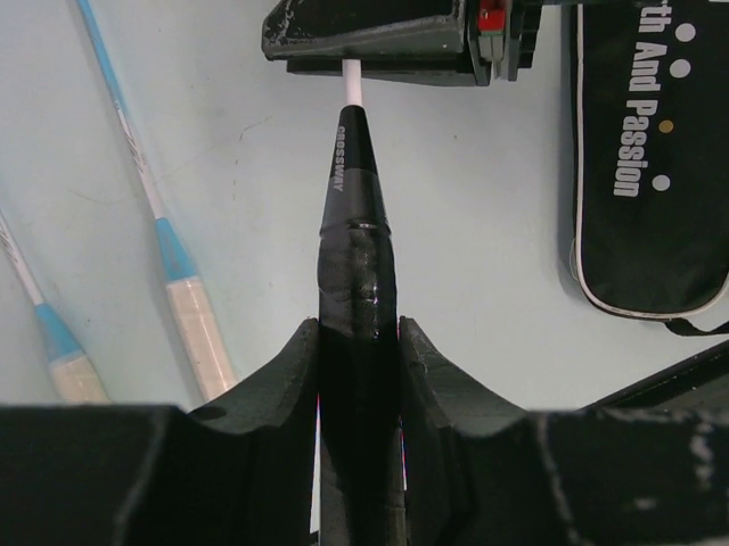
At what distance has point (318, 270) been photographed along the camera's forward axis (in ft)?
0.455

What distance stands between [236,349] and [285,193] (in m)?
0.128

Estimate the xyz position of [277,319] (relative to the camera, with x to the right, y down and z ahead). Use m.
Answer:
(-0.069, 0.036, 0.345)

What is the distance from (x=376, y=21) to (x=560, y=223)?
0.809ft

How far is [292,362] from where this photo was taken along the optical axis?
0.335 feet

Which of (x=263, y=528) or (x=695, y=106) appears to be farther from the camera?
(x=695, y=106)

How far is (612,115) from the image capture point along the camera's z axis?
1.026ft

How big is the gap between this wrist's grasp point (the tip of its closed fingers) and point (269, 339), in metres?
0.213

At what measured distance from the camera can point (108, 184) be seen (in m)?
0.340

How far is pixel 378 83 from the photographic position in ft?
1.101

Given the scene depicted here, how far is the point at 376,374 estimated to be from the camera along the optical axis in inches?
5.01

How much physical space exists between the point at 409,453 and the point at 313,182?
0.264 meters

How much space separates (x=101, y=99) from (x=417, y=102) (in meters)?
0.241

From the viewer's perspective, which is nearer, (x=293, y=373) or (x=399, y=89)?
(x=293, y=373)

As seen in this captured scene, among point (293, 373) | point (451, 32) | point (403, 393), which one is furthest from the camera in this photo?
point (451, 32)

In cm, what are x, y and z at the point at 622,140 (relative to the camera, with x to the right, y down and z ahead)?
(18.4, -9.4, 31.1)

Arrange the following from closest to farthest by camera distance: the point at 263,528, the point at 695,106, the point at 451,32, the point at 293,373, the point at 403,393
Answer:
1. the point at 263,528
2. the point at 293,373
3. the point at 403,393
4. the point at 451,32
5. the point at 695,106

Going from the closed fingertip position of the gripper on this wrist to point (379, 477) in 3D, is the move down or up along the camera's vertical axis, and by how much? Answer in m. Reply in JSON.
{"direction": "down", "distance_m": 0.041}

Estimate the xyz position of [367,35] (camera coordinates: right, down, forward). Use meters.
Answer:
(0.001, -0.081, 0.151)

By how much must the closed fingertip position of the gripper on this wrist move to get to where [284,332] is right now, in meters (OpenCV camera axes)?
(-0.062, 0.029, 0.197)

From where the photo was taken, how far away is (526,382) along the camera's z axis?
0.349m

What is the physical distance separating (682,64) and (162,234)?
15.23 inches

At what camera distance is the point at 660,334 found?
346 millimetres

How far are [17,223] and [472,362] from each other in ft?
1.220

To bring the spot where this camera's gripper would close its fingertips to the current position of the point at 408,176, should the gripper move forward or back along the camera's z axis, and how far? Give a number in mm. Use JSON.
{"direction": "forward", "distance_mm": 190}

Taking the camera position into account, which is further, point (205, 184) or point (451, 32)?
point (205, 184)

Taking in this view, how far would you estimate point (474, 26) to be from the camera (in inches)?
5.47
